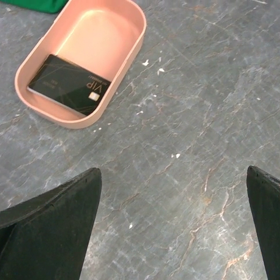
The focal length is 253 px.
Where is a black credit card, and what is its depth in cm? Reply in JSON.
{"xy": [70, 84], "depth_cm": 31.9}
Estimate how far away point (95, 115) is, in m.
0.304
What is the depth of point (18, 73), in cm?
28.5
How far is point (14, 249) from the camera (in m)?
0.069
